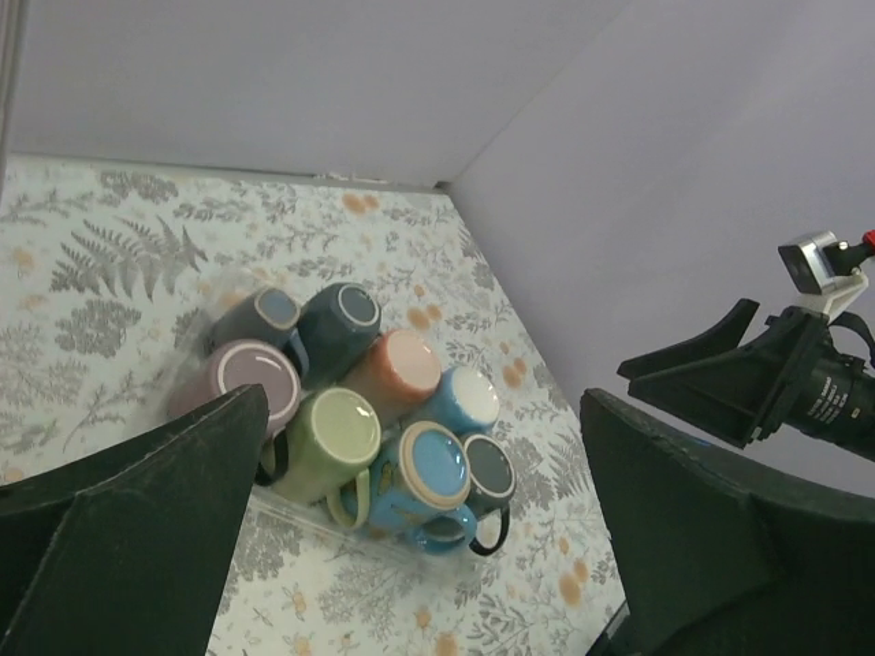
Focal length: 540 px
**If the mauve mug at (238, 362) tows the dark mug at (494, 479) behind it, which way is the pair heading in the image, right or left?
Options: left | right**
left

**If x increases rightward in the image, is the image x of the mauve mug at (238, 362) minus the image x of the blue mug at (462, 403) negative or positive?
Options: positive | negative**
negative

